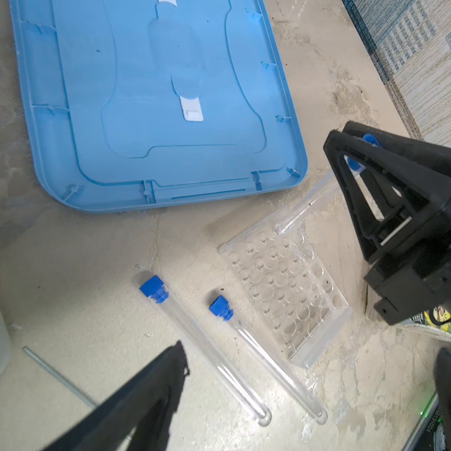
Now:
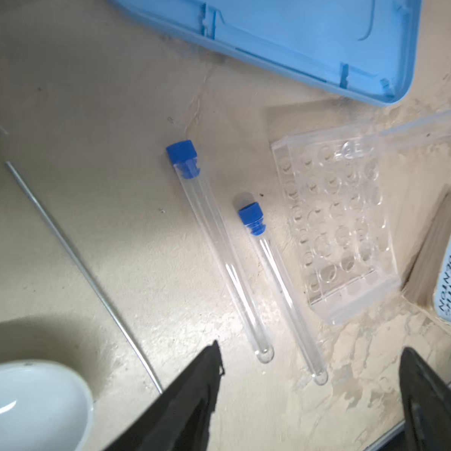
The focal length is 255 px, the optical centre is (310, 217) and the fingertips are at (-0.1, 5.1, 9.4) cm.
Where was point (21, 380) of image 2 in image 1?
out of view
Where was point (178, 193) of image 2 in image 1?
[157, 316]
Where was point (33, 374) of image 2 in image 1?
out of view
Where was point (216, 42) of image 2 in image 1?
[157, 203]
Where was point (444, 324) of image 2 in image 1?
[409, 327]
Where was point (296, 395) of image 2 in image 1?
[305, 446]
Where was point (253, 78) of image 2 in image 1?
[190, 210]
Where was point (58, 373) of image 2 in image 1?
out of view
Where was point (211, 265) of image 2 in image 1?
[197, 362]
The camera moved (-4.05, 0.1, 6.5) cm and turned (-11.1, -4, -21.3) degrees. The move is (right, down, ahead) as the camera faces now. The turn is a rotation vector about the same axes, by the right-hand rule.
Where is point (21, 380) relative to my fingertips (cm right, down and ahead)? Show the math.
In image 1: out of view, so can't triangulate
Estimated depth ≈ 12.5 cm
Right of the camera ≈ -14.2 cm
Down from the camera ≈ 7.5 cm
From the fingertips = (right, down, depth) − fingertips = (-14.2, 7.5, 12.5) − (-0.1, 5.1, 9.4) = (-14.1, 2.4, 3.1) cm
If I closed now, would that point be between the fingertips? no
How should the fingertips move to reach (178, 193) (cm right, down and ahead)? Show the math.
In image 1: (157, 316)
Lens distortion: small, but non-square pixels can throw off triangulation
Estimated depth ≈ 16.7 cm
Right of the camera = (x − centre x) × depth ÷ focal length = (178 − 310) × 16.7 ÷ 255 = -8.6 cm
Down from the camera = (y − centre y) × depth ÷ focal length = (193 − 217) × 16.7 ÷ 255 = -1.6 cm
From the fingertips = (right, down, depth) − fingertips = (-8.6, -1.6, 16.7) − (-0.1, 5.1, 9.4) = (-8.5, -6.7, 7.3) cm
If I closed now, would that point be between the fingertips? no
